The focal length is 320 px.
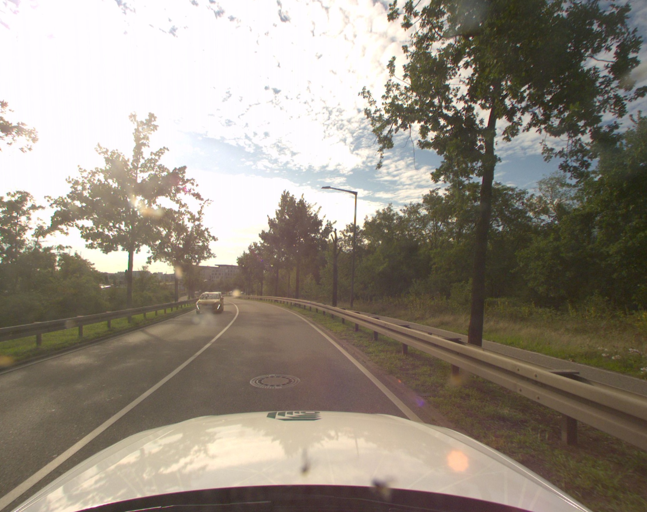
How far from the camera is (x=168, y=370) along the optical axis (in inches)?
232

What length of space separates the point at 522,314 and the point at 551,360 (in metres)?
11.8

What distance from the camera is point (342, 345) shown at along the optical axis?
849cm

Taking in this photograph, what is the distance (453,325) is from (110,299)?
2193 centimetres

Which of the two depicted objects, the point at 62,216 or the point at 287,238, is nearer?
the point at 62,216

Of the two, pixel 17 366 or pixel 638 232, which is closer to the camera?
pixel 17 366

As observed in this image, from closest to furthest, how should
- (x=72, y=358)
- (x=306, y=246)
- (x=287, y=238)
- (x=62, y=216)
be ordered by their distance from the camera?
(x=72, y=358), (x=62, y=216), (x=287, y=238), (x=306, y=246)

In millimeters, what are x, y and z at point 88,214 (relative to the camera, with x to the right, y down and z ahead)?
(-10576, -1843, 13667)

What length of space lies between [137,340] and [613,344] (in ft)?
40.5

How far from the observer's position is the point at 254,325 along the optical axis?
45.0 ft

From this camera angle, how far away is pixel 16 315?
1152 centimetres

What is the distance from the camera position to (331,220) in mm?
29305

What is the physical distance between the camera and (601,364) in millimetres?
6805

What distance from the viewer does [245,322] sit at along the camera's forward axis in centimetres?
1517

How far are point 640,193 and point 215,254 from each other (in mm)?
27443

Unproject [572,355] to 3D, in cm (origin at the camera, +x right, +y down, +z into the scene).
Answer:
(532, 215, 746)

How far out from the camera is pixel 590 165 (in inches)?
171

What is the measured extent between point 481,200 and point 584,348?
4255mm

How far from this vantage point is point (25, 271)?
1504 cm

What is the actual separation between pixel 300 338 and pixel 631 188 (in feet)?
56.1

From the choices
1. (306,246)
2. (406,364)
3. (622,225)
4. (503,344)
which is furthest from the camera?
(306,246)

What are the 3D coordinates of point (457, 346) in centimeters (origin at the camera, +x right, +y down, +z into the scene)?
(201, 138, 513)

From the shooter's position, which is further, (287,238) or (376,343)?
(287,238)
